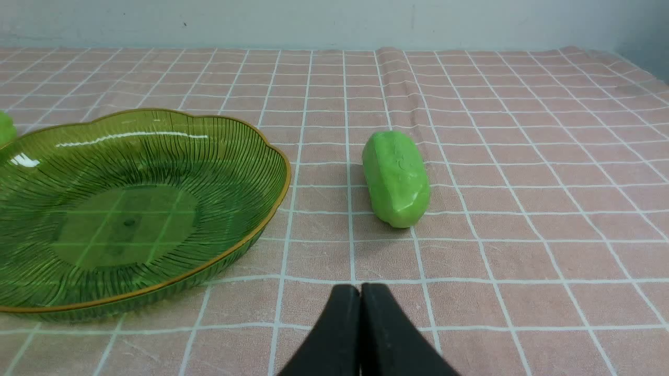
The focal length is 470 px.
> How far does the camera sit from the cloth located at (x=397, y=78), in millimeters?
~632 mm.
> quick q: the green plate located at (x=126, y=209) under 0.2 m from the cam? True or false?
False.
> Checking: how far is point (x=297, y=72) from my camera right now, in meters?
~0.644 m.
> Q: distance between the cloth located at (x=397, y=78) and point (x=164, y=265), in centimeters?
~41.3 cm.
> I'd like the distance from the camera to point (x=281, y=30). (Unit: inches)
~28.2 in.
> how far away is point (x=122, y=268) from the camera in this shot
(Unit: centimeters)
~32.8 cm.
